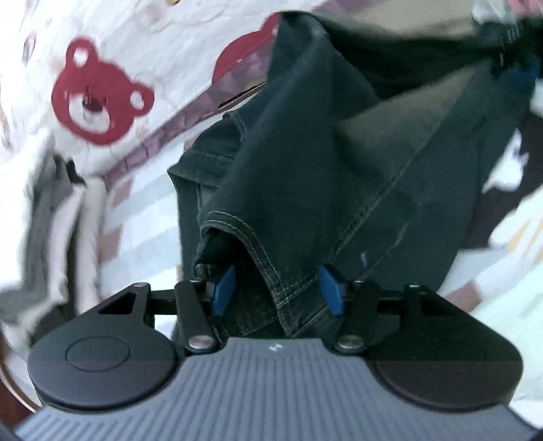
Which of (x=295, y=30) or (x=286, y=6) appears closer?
(x=295, y=30)

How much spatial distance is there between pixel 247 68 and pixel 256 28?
8.1 centimetres

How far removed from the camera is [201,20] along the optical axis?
320mm

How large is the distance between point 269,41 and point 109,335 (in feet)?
1.561

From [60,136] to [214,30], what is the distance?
1.213 feet

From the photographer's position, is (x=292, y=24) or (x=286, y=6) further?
(x=286, y=6)

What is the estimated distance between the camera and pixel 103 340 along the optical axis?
53 mm

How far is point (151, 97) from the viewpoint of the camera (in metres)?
0.397

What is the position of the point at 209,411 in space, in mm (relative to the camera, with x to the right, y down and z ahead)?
(-13, 40, 39)

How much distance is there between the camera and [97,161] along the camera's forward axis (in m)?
0.444

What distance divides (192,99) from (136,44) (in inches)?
6.14

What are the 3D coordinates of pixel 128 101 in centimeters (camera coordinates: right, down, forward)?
(-27.1, -20.6, 38.5)

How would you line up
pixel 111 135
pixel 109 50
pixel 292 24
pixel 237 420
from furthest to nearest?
pixel 111 135 → pixel 109 50 → pixel 292 24 → pixel 237 420

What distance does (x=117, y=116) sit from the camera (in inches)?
15.66

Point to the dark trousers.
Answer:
(305,169)

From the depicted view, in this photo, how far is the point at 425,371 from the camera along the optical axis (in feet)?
0.145

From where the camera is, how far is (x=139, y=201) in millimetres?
466

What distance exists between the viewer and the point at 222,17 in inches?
12.88
